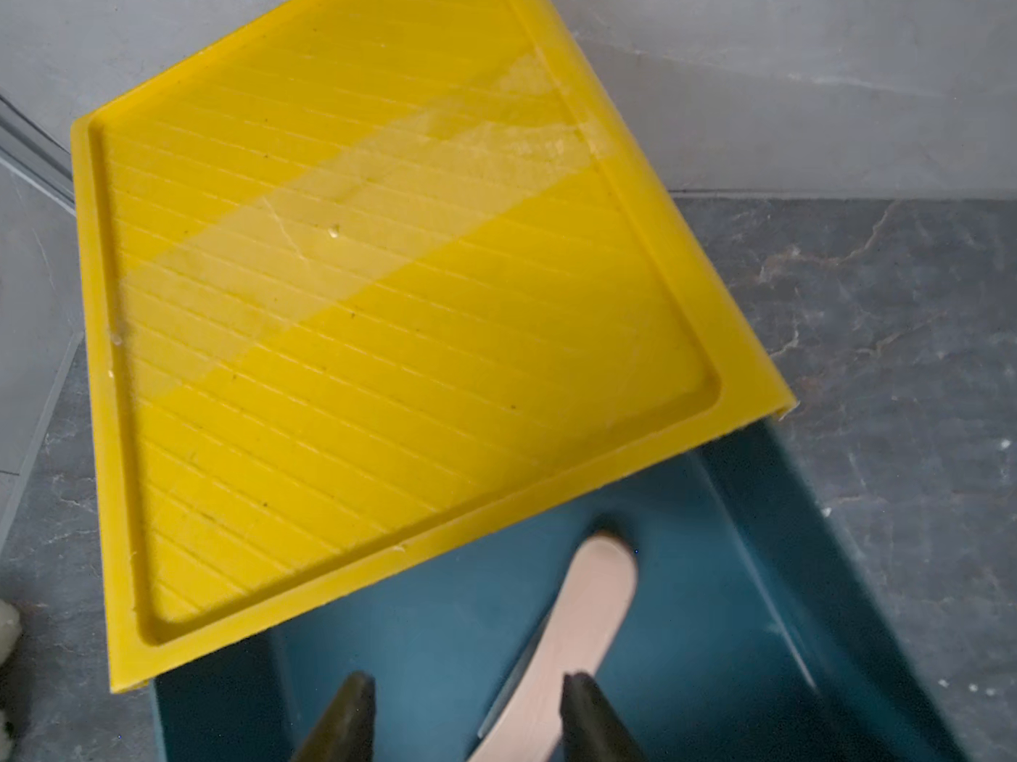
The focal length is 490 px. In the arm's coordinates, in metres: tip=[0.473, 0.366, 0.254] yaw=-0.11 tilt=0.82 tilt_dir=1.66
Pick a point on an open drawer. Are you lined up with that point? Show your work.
Open drawer: pixel (747, 582)
Spot straight below the gripper: (522, 652)
Error right in the picture ≈ 0.075 m
Error up in the picture ≈ 0.021 m
Picture right, in the arm's axes = (cos(yaw), sin(yaw)) = (cos(-0.11), sin(-0.11)) = (0.994, -0.110)
Picture up, in the arm's axes = (-sin(yaw), cos(yaw)) = (0.110, 0.994)
Move = error right × picture right + error up × picture up = 0.075 × (0.994, -0.110) + 0.021 × (0.110, 0.994) = (0.077, 0.013) m
Goal = tip + move = (0.473, 0.366) + (0.077, 0.013) = (0.550, 0.379) m
Length of the move = √(0.077² + 0.013²) = 0.078 m
Lined up (within 0.02 m)? 0.078 ≥ 0.02, so no
